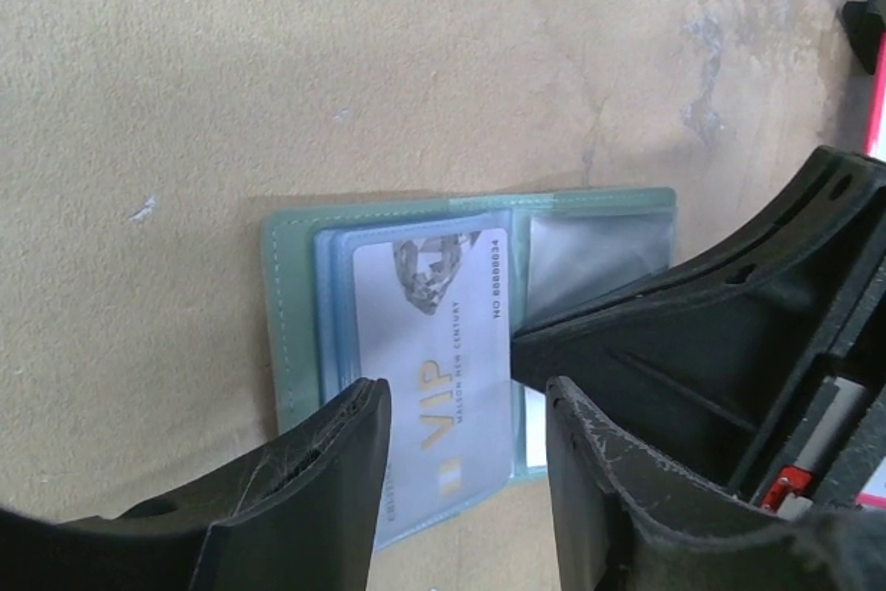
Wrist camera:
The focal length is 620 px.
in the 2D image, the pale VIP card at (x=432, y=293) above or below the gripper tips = above
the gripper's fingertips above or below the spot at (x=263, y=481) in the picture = above
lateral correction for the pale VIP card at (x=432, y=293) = left
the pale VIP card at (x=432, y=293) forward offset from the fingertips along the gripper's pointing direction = 4 centimetres
